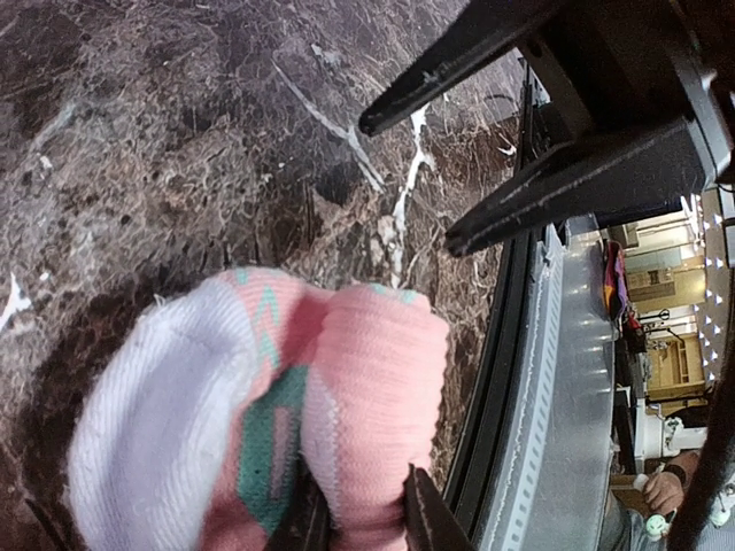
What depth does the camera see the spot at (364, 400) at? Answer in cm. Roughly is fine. 8 centimeters
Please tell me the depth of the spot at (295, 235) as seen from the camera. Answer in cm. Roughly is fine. 13 centimeters
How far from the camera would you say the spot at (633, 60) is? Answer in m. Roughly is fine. 0.08 meters
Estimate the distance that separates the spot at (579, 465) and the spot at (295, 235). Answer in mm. 405 millimeters
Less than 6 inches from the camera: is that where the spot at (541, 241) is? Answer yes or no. No
